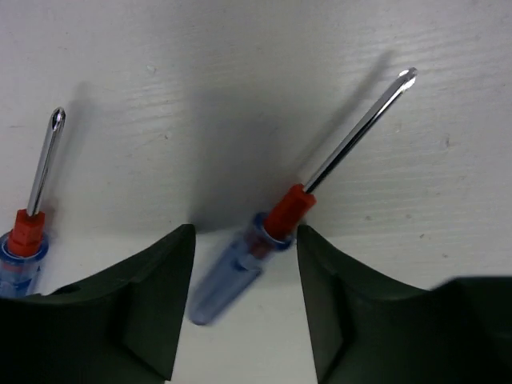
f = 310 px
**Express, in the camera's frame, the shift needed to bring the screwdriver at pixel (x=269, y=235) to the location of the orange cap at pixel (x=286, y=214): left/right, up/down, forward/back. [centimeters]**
0.7 centimeters right, 1.0 centimeters up and 0.4 centimeters back

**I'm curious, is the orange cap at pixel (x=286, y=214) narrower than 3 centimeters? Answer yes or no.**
yes

